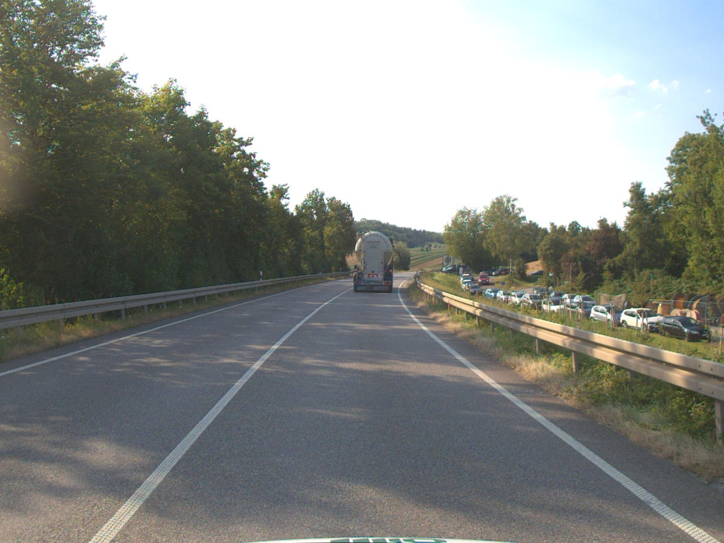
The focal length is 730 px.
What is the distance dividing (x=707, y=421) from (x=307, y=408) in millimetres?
4067

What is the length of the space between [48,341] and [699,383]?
465 inches

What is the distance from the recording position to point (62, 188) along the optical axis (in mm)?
23384

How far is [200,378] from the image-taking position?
10420mm

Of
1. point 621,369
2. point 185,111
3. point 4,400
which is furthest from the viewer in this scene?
point 185,111

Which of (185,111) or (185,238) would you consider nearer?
(185,111)

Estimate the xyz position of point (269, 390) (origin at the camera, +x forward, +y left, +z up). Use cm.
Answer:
(937, 119, -146)

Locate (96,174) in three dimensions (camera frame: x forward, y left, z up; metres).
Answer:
(23.54, 8.62, 3.00)

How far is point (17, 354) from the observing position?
40.8ft

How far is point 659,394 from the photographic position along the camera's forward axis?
785 cm

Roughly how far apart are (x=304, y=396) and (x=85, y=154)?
16.9 m

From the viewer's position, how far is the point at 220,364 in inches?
466

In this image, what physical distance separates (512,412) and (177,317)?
1619cm

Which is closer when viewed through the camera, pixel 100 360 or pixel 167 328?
pixel 100 360

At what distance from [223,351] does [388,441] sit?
7.76m

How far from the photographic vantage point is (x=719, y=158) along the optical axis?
69965 mm

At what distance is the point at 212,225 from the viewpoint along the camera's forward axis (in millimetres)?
45540

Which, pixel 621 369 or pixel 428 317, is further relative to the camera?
pixel 428 317

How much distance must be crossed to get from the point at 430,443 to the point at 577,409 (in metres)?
2.57

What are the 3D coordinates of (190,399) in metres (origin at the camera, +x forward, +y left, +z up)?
(8.65, 2.03, -1.45)

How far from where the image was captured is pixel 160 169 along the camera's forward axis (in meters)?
29.5

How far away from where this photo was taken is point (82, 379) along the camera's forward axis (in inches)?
395

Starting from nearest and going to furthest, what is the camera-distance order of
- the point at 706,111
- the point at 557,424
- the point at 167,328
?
1. the point at 557,424
2. the point at 167,328
3. the point at 706,111
